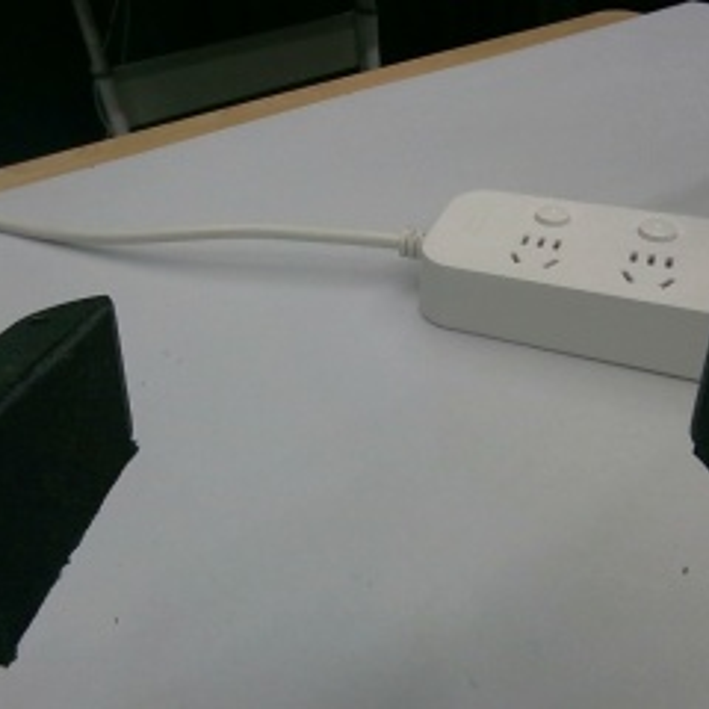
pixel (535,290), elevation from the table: 1.1 in
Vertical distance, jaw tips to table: 3.8 in
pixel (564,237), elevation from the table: 1.3 in
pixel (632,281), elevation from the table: 1.3 in
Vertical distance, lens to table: 6.7 in
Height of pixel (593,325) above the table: 0.7 in
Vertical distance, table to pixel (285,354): 0.0 in
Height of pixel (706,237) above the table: 1.3 in
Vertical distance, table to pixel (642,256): 1.3 in
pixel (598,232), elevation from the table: 1.3 in
